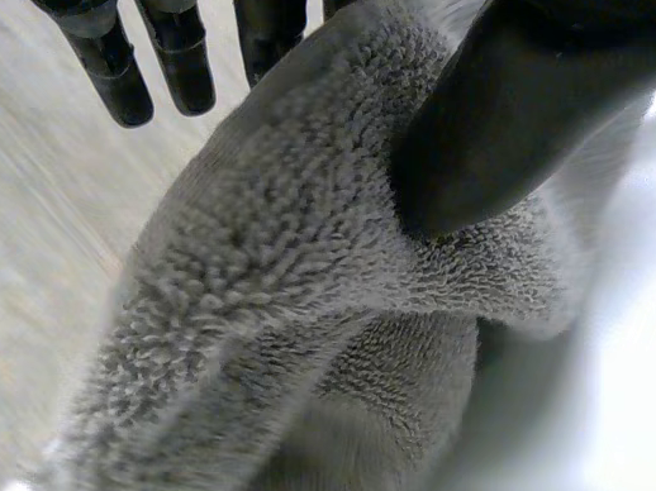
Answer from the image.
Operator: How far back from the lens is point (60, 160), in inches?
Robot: 24.0 in
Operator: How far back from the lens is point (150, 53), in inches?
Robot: 26.9 in
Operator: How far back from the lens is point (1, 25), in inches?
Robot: 23.4 in
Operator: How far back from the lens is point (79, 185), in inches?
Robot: 24.3 in
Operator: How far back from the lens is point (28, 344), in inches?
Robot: 22.4 in
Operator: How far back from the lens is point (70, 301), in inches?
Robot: 23.5 in
